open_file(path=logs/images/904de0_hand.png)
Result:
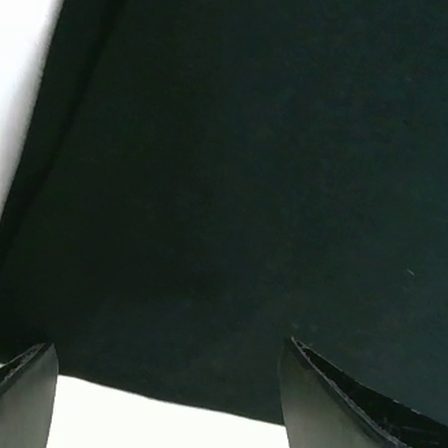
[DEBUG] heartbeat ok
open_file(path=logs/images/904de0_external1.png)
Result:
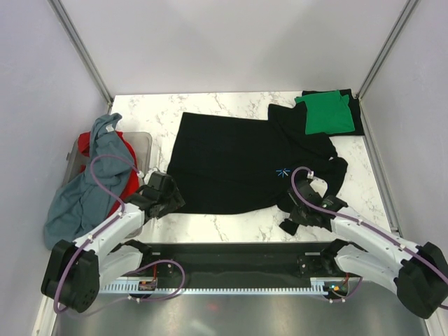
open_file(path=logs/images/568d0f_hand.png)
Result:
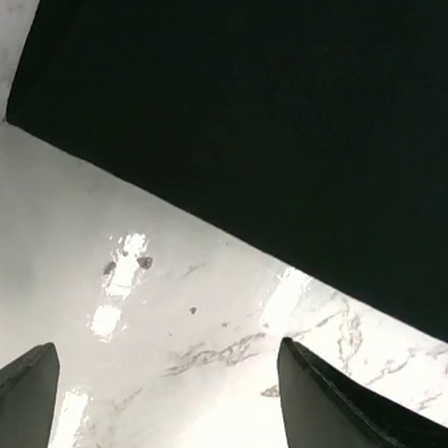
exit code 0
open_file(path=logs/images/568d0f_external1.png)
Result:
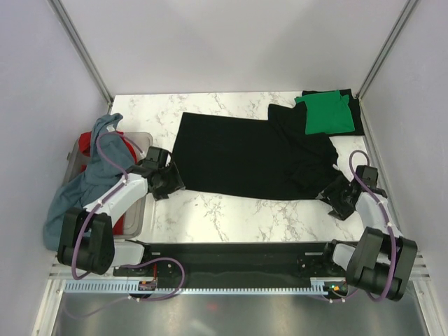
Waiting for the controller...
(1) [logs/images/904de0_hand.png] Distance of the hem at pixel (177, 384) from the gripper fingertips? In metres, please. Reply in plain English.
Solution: Measured at the fingertips, my distance to the hem at pixel (177, 384) is 0.026 m.
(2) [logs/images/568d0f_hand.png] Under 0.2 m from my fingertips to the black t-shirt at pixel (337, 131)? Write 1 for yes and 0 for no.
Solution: 1
